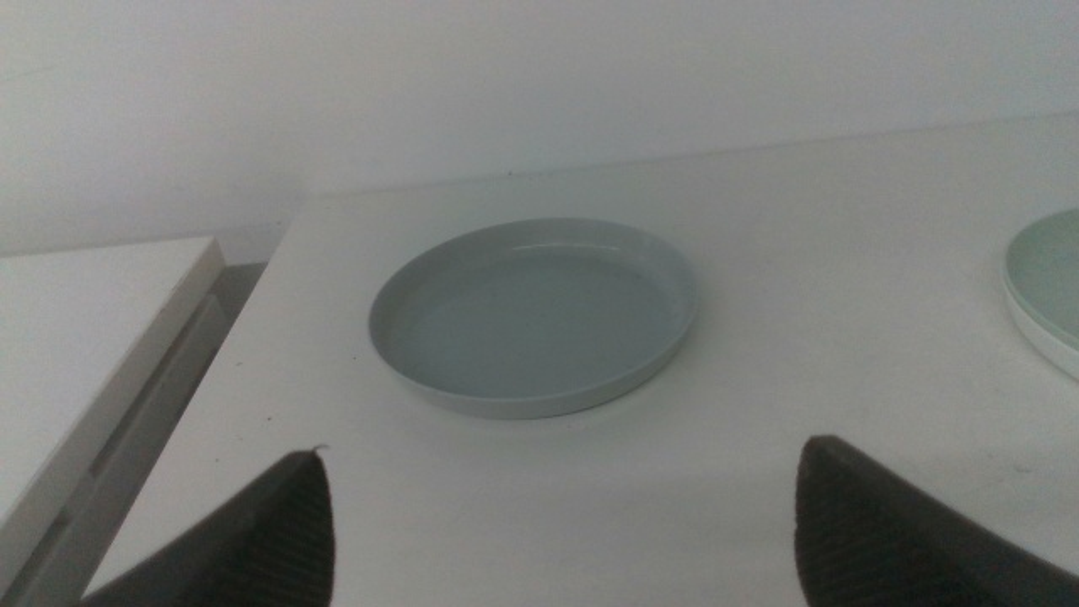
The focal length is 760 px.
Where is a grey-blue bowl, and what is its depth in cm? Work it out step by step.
Location: (538, 316)
Endpoints: (375, 346), (697, 292)
Span in the image = sqrt((697 - 375)^2 + (346 - 292)^2) = 326 px
Physical span: about 17.9 cm
Distance = focal length * physical span / span in the image = 760 * 17.9 / 326 = 41.7 cm
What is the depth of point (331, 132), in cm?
58.8
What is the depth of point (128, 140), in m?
0.590
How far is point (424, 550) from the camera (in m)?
0.309
